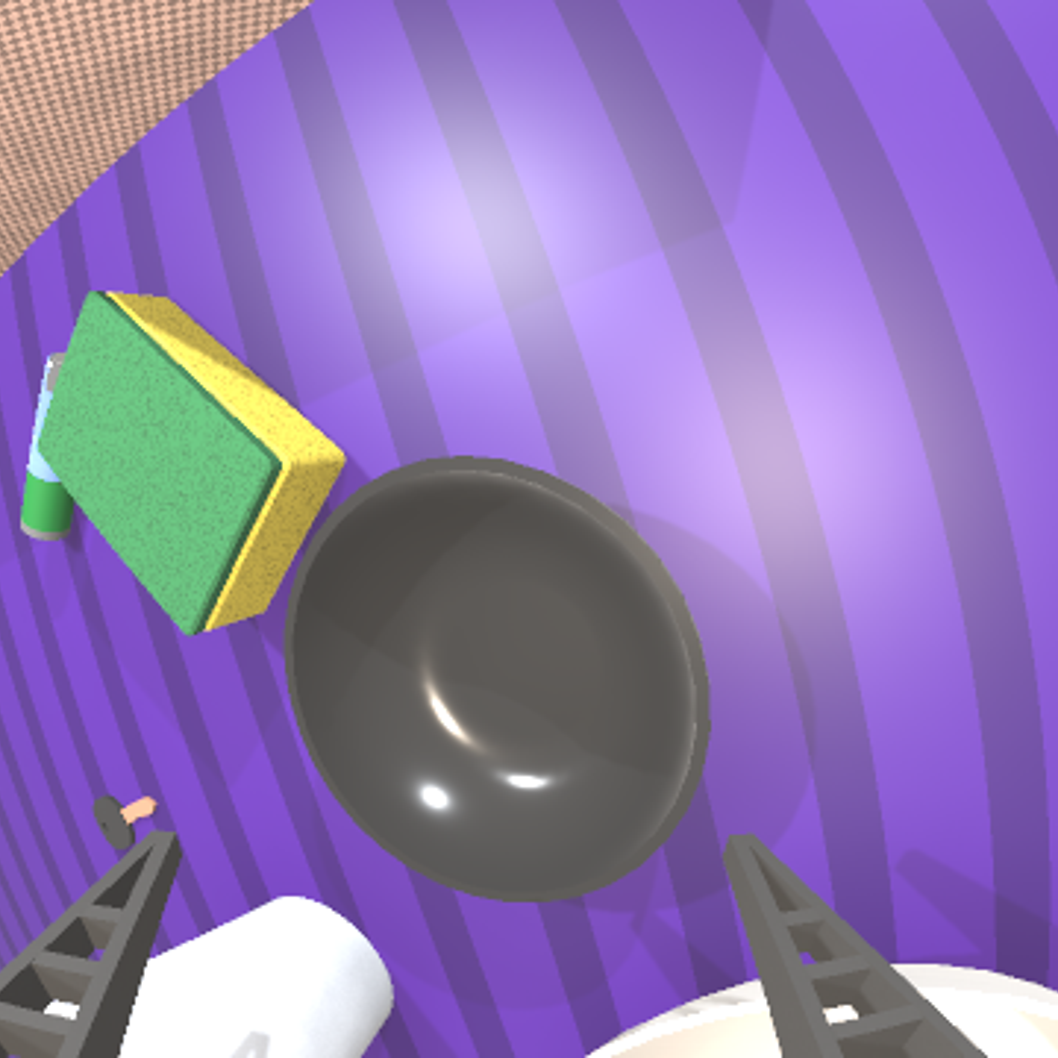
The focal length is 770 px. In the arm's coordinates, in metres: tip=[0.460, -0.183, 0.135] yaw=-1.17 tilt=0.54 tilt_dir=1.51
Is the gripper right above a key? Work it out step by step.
Key: pixel (121, 818)
Where the gripper would land: (596, 708)
Error right in the picture ≈ -0.203 m
Error up in the picture ≈ -0.099 m
Picture right, in the arm's axes = (cos(yaw), sin(yaw)) = (cos(-1.17), sin(-1.17)) = (0.390, -0.921)
Picture up, in the arm's axes = (-sin(yaw), cos(yaw)) = (0.921, 0.390)
Move = error right × picture right + error up × picture up = -0.203 × (0.390, -0.921) + (-0.099) × (0.921, 0.390) = (-0.170, 0.148) m
Target = tip + move = (0.460, -0.183) + (-0.170, 0.148) = (0.290, -0.035) m
Length of the move = √((-0.170)² + 0.148²) = 0.225 m
Lined up (within 0.02 m)? 0.225 ≥ 0.02, so no
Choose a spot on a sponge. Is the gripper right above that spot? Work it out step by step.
Sponge: pixel (183, 459)
Where the gripper would land: (596, 708)
Error right in the picture ≈ -0.107 m
Error up in the picture ≈ 0.060 m
Picture right, in the arm's axes = (cos(yaw), sin(yaw)) = (cos(-1.17), sin(-1.17)) = (0.390, -0.921)
Picture up, in the arm's axes = (-sin(yaw), cos(yaw)) = (0.921, 0.390)
Move = error right × picture right + error up × picture up = -0.107 × (0.390, -0.921) + 0.060 × (0.921, 0.390) = (0.014, 0.122) m
Target = tip + move = (0.460, -0.183) + (0.014, 0.122) = (0.474, -0.061) m
Length of the move = √(0.014² + 0.122²) = 0.123 m
Lined up (within 0.02 m)? 0.123 ≥ 0.02, so no
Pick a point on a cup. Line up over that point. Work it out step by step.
Cup: pixel (263, 991)
Where the gripper would land: (596, 708)
Error right in the picture ≈ -0.080 m
Error up in the picture ≈ -0.096 m
Picture right, in the arm's axes = (cos(yaw), sin(yaw)) = (cos(-1.17), sin(-1.17)) = (0.390, -0.921)
Picture up, in the arm's axes = (-sin(yaw), cos(yaw)) = (0.921, 0.390)
Move = error right × picture right + error up × picture up = -0.080 × (0.390, -0.921) + (-0.096) × (0.921, 0.390) = (-0.120, 0.036) m
Target = tip + move = (0.460, -0.183) + (-0.120, 0.036) = (0.340, -0.147) m
Length of the move = √((-0.120)² + 0.036²) = 0.125 m
Lined up to begin with (within 0.02 m)? 0.125 ≥ 0.02, so no
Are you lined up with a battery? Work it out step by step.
Battery: pixel (42, 486)
Where the gripper would land: (596, 708)
Error right in the picture ≈ -0.208 m
Error up in the picture ≈ 0.047 m
Picture right, in the arm's axes = (cos(yaw), sin(yaw)) = (cos(-1.17), sin(-1.17)) = (0.390, -0.921)
Picture up, in the arm's axes = (-sin(yaw), cos(yaw)) = (0.921, 0.390)
Move = error right × picture right + error up × picture up = -0.208 × (0.390, -0.921) + 0.047 × (0.921, 0.390) = (-0.038, 0.210) m
Target = tip + move = (0.460, -0.183) + (-0.038, 0.210) = (0.422, 0.027) m
Length of the move = √((-0.038)² + 0.210²) = 0.213 m
Lined up (within 0.02 m)? 0.213 ≥ 0.02, so no
